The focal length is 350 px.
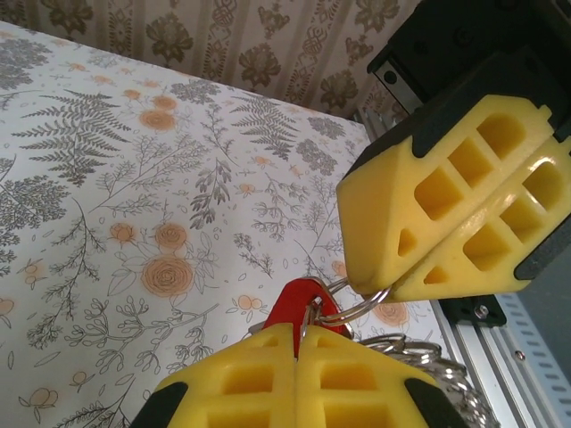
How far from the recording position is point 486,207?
0.09 m

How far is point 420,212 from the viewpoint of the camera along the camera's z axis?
0.09 m

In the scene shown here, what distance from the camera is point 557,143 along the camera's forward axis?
0.09m

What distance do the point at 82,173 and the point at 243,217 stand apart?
0.15 meters

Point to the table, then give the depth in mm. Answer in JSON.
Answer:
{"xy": [107, 178], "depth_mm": 325}

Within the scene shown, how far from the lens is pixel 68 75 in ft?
1.36

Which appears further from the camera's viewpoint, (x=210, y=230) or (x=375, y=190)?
(x=210, y=230)

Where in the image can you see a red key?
(294, 305)

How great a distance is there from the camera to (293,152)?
457 millimetres

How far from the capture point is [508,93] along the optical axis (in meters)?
0.09

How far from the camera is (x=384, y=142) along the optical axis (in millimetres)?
103

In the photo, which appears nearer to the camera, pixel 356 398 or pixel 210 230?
pixel 356 398

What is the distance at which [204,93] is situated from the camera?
488mm

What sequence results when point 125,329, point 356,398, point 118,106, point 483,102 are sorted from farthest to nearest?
point 118,106
point 125,329
point 483,102
point 356,398

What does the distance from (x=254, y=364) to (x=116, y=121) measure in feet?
1.27

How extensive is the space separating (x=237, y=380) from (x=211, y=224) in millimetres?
265

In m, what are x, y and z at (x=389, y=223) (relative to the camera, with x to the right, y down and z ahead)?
(0.025, 0.002, 0.085)

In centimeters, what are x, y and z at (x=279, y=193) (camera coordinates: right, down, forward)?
(-1.0, -2.3, 39.1)

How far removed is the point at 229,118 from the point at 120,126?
13.8 centimetres
